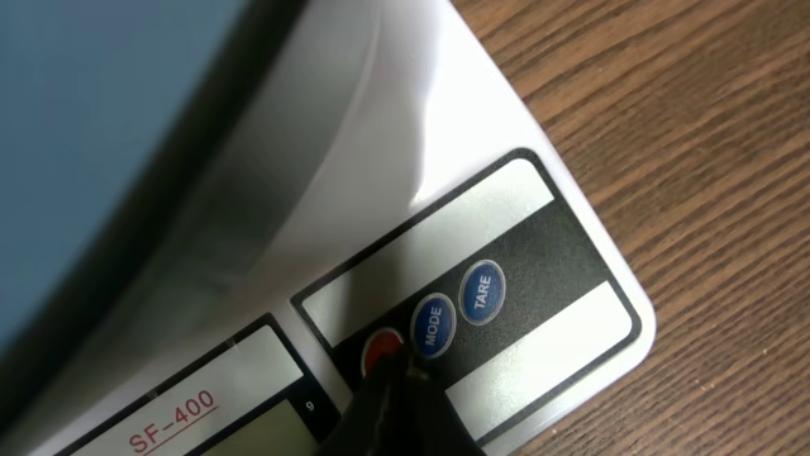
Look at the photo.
<question>The scale @ (439, 251), left or right of the fingertips, and how much?</question>
<answer>right by 9 mm</answer>
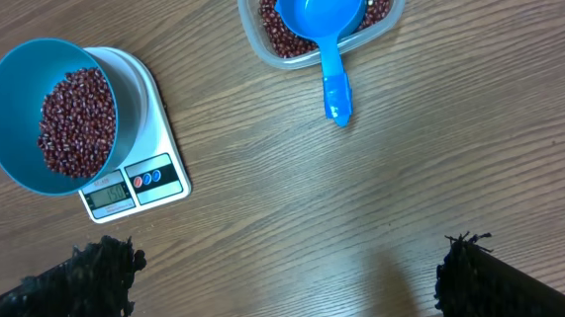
<question>The scale @ (147, 183), left or right of the fingertips, and how much?
(A) left by 188 mm
(B) right by 188 mm</question>
<answer>A</answer>
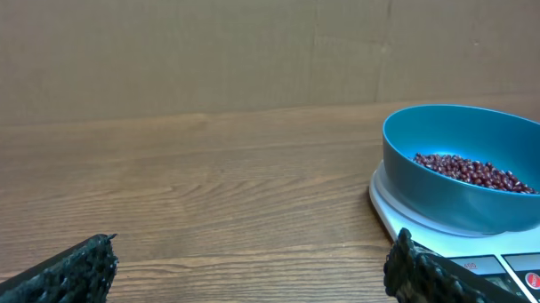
<question>The scale @ (499, 256), left or right of the fingertips, and how much?
(A) right by 220 mm
(B) left by 220 mm</question>
<answer>A</answer>
